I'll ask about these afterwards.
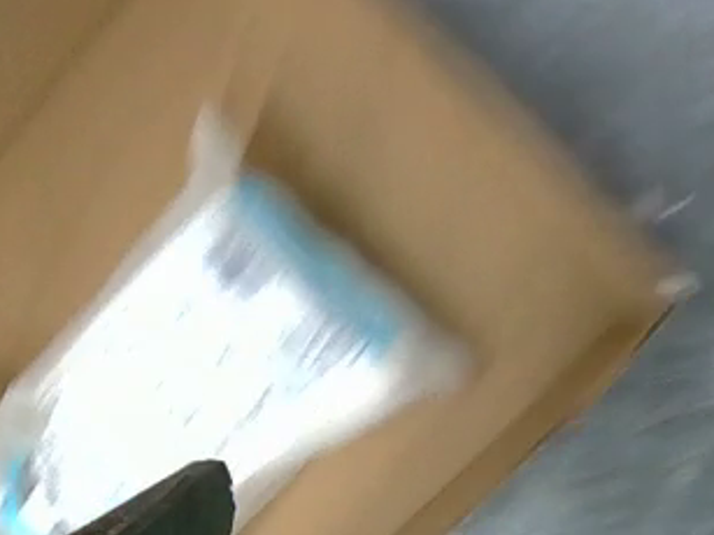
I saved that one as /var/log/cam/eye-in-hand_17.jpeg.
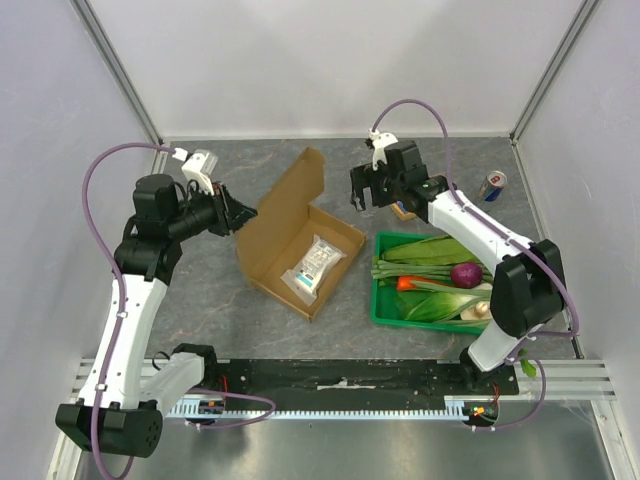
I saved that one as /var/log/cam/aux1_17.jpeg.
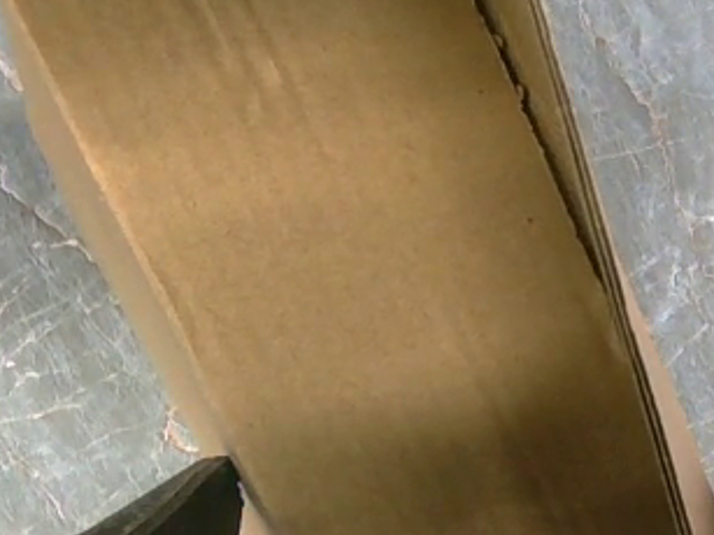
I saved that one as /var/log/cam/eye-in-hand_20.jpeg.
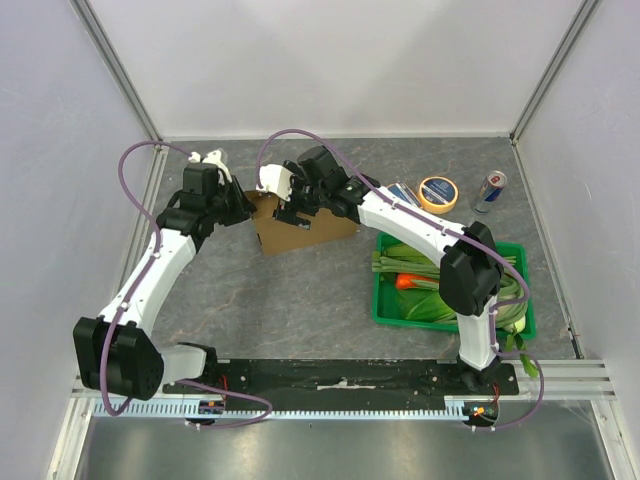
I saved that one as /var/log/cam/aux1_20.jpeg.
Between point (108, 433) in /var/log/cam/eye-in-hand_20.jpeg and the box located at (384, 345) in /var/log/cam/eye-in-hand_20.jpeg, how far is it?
188 mm

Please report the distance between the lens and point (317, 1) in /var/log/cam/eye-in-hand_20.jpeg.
130 mm

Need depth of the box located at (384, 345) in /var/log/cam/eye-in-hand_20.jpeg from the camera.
130 mm

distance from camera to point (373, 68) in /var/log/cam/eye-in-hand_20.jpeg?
130 mm

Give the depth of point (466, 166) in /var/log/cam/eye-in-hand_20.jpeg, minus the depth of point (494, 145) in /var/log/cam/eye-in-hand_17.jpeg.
-146 mm

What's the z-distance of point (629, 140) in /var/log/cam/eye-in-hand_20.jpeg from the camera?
348 mm

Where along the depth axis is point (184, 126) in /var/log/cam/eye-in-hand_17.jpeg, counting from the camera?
301 mm

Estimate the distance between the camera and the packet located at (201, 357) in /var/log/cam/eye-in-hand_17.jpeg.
264 mm

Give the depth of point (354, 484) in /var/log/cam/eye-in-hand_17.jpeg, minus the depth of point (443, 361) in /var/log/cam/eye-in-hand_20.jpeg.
160 mm

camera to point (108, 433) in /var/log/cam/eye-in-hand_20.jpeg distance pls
295 mm

